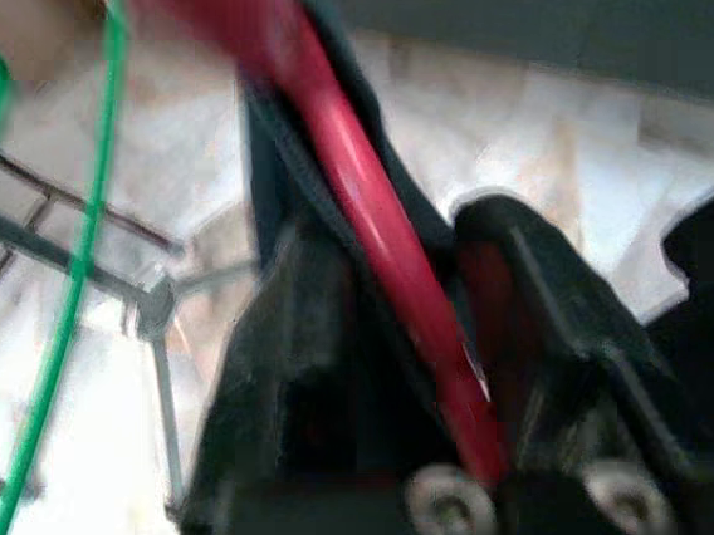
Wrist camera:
Q1. what's the real distance the spot at pixel (x=532, y=166) to the spot at pixel (x=469, y=177)
Give it in mm. Reply in plain English.
A1. Measured in 3D, the distance from the spot at pixel (x=532, y=166) to the spot at pixel (x=469, y=177) is 130 millimetres.

Q2. depth from camera for the spot at pixel (x=122, y=462)
Give it in mm. Reply in plain English.
A2. In this image, the depth of the spot at pixel (x=122, y=462) is roughly 846 millimetres.

Q3. Okay, the spot at pixel (x=298, y=172) versus the spot at pixel (x=469, y=177): which one's closer to the camera? Reply in plain English.
A3. Of the spot at pixel (x=298, y=172) and the spot at pixel (x=469, y=177), the lower depth value goes to the spot at pixel (x=298, y=172).

